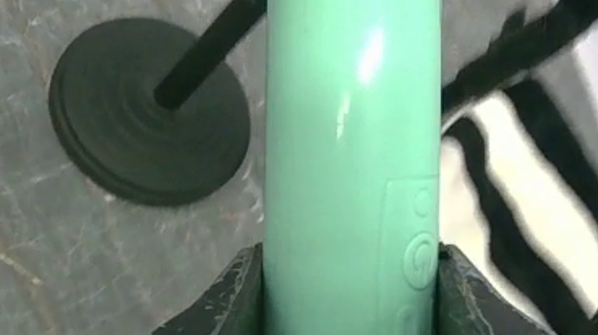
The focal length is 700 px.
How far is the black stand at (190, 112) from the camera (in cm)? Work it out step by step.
Actual size ≈ 10.3 cm
Edge pixels: (150, 19), (222, 185)
Size in the image = sqrt((222 - 150)^2 + (185 - 19)^2) = 181 px
Distance = focal length * actual size / size in the image = 700 * 10.3 / 181 = 39.8 cm
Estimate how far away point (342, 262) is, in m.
0.12
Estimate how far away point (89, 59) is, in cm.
37.0
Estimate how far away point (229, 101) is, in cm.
40.9
